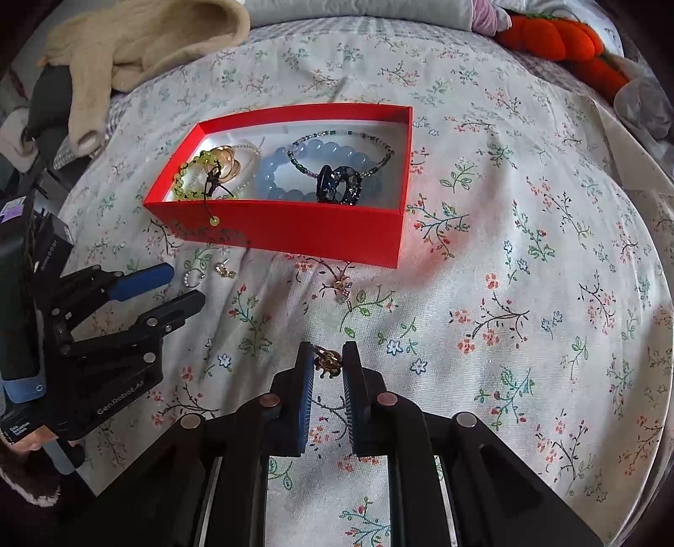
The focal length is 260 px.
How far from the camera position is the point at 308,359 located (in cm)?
10.3

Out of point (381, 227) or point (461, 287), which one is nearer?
point (381, 227)

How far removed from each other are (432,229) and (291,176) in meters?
0.100

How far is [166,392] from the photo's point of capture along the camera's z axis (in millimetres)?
147

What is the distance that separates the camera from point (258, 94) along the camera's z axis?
11.90 inches

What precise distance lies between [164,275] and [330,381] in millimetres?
154

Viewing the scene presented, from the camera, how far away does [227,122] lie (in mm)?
174

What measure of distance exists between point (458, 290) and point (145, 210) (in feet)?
0.971

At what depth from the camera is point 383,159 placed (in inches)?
5.24

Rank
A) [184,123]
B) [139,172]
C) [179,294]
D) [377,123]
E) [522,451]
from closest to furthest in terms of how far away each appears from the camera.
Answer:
[522,451] → [377,123] → [179,294] → [139,172] → [184,123]

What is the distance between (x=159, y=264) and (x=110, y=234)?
0.367 ft

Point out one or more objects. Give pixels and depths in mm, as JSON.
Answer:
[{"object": "earring", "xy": [327, 361], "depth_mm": 119}]

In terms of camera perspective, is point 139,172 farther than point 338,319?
Yes

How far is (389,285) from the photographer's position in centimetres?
15.2

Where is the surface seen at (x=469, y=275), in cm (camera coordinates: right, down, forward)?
(8.7, -0.5, 14.5)

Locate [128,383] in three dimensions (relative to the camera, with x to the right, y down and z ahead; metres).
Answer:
(-0.109, 0.054, 0.101)

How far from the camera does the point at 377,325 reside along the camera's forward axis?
145 mm

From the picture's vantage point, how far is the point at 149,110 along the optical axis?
37.2 centimetres
